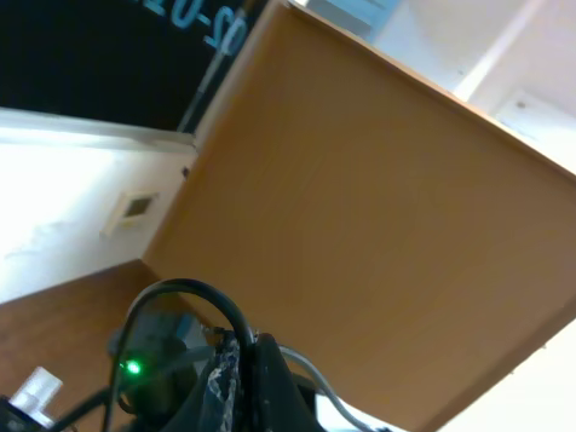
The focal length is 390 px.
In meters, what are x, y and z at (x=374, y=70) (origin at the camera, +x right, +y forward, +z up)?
(0.179, 0.840, 0.305)

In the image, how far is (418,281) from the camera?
2.849ft

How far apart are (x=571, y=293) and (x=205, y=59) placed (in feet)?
2.857

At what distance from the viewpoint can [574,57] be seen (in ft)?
6.030

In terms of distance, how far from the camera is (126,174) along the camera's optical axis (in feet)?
2.632

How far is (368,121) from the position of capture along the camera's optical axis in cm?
85.9

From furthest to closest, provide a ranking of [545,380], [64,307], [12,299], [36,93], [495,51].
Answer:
[495,51]
[545,380]
[64,307]
[12,299]
[36,93]

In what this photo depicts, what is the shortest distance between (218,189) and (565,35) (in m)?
1.784

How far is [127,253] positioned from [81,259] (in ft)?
0.568

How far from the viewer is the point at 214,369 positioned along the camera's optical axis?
0.240ft

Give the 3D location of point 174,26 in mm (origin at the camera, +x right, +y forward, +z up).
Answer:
(-212, 716, 356)

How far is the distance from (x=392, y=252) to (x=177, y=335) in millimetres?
668

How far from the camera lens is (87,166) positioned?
27.01 inches

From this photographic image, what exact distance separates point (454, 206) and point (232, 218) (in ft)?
1.682

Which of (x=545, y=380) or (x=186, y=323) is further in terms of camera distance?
(x=545, y=380)

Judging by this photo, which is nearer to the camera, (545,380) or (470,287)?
(470,287)

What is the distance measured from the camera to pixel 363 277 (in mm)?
909

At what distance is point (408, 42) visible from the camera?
176.3 centimetres

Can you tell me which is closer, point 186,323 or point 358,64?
point 186,323

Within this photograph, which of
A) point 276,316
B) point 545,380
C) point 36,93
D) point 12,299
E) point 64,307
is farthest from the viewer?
point 545,380

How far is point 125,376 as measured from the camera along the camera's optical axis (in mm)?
278

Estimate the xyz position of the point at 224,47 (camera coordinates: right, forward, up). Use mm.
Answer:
(-147, 891, 387)

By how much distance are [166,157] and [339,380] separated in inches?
26.55
